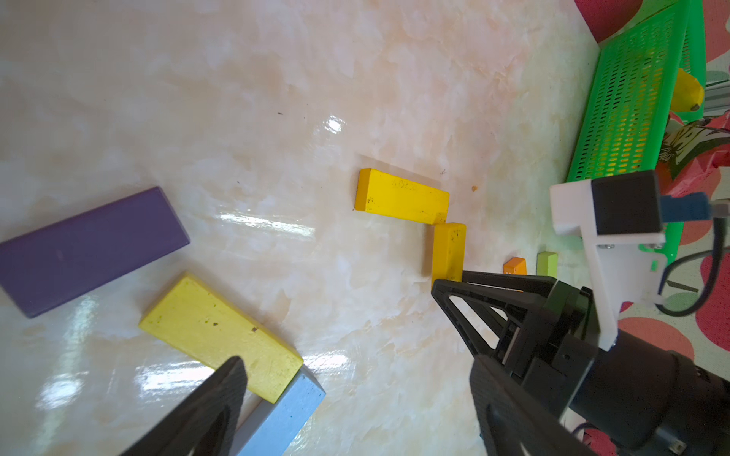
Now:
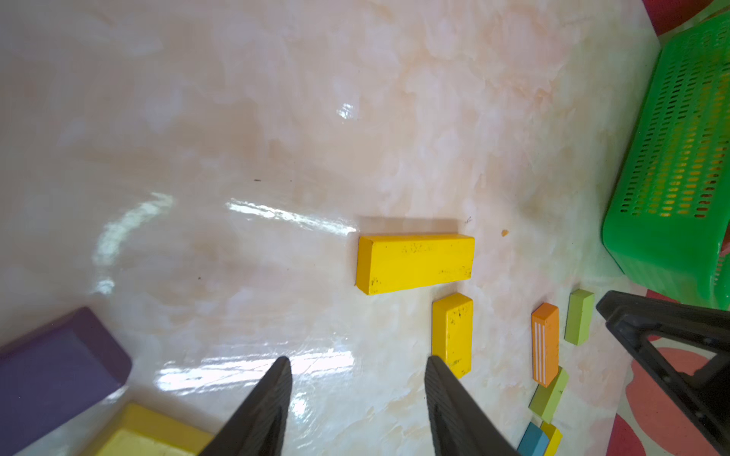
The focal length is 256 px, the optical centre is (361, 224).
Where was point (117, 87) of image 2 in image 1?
[188, 33]
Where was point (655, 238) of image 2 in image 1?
hidden
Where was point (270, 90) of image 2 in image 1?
[289, 48]
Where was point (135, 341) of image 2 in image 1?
[191, 222]
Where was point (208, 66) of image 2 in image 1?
[248, 26]
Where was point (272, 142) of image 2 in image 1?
[291, 86]
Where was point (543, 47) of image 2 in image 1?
[497, 39]
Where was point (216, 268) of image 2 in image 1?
[249, 176]
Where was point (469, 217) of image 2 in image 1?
[444, 170]
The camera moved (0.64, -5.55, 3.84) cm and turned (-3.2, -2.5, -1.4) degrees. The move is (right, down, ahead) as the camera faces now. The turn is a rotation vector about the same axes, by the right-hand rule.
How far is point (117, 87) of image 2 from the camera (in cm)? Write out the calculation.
In image 1: (188, 33)
Lens distortion: small, but non-square pixels can throw off triangulation
Depth ≈ 9.2 cm
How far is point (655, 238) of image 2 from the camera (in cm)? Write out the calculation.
In image 1: hidden, so can't triangulate
Depth ≈ 29.4 cm
